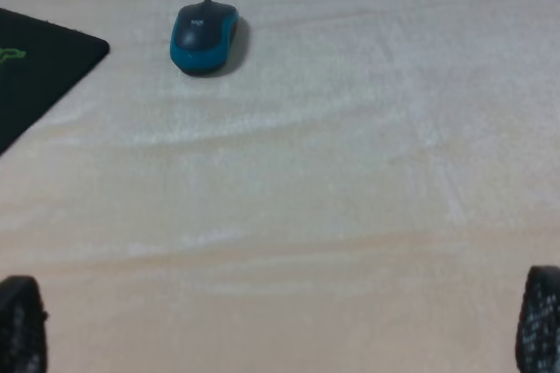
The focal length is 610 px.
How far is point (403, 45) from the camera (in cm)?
56.9
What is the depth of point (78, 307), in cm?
41.2
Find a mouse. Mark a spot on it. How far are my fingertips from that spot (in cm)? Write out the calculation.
Where the fingertips would meet: pixel (279, 320), depth ~ 12.0 cm
Mouse: pixel (204, 37), depth ~ 54.6 cm
Ahead = object depth - fingertip depth = 54.6 - 12.0 = 42.6 cm
Right of the fingertips ~ -5.0 cm
Down from the fingertips ~ -14.1 cm
Straight-line distance = sqrt(ahead**2 + right**2 + down**2) = sqrt(42.6**2 + (-5.0)**2 + (-14.1)**2) = 45.2 cm
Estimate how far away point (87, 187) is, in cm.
48.4
